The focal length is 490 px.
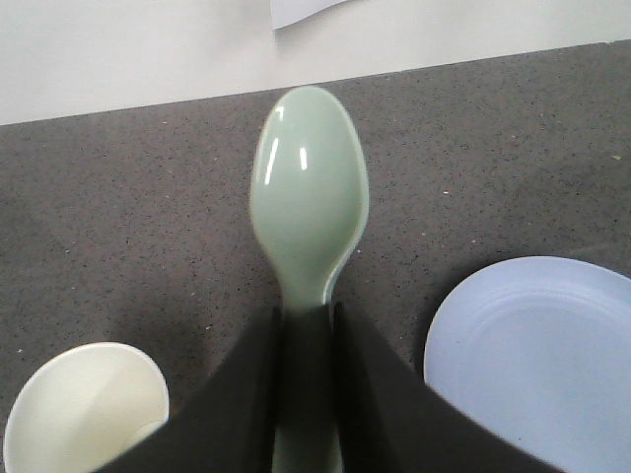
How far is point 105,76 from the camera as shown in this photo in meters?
0.56

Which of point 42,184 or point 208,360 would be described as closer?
point 208,360

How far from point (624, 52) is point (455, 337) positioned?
1.527 feet

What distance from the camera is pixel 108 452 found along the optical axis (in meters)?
0.33

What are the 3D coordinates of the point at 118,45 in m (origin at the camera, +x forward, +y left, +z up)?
(0.529, 0.199, 0.183)

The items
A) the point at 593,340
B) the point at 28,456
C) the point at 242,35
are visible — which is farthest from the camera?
the point at 242,35

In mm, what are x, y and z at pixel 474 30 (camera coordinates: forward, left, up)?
(584, -205, 221)

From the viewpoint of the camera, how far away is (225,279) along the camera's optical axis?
45.3cm

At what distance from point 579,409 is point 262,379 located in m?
0.37

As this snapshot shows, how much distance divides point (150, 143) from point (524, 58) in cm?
47.0

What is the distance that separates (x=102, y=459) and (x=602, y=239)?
17.95 inches

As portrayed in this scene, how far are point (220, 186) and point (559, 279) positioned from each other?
0.34 m

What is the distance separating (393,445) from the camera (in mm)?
63

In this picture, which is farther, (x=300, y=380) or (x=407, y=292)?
(x=407, y=292)

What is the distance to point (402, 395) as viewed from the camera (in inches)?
3.06

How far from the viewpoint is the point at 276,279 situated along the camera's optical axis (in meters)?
0.45

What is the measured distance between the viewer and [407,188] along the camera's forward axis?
19.84 inches

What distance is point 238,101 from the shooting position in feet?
1.96

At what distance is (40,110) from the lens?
583 mm

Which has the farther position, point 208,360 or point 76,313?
point 76,313

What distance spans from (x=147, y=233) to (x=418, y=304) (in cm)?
27.2

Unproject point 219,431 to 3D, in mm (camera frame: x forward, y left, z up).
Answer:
(68, 12, -30)

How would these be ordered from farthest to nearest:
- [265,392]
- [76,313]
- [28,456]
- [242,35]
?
[242,35], [76,313], [28,456], [265,392]
